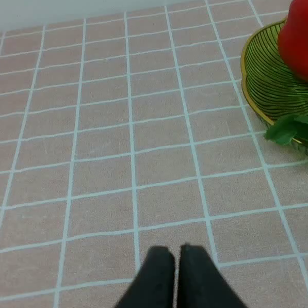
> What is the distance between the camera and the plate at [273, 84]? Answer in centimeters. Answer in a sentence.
Relative to the camera, the plate at [273, 84] sits at a depth of 37.5 centimeters.
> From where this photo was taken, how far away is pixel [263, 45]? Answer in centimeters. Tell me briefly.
Along the camera's viewing axis, pixel [263, 45] is 38.9 centimeters out.
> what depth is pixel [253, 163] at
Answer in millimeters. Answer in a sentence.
In this image, the depth of pixel [253, 163] is roughly 330 millimeters.
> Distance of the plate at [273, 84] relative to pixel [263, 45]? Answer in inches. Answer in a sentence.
Measured point to point, pixel [263, 45] and the plate at [273, 84] are 1.5 inches apart.
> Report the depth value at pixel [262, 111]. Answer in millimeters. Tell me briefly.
The distance between the lens and pixel [262, 111] is 340 millimeters.
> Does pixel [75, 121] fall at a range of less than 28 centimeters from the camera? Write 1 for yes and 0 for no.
0
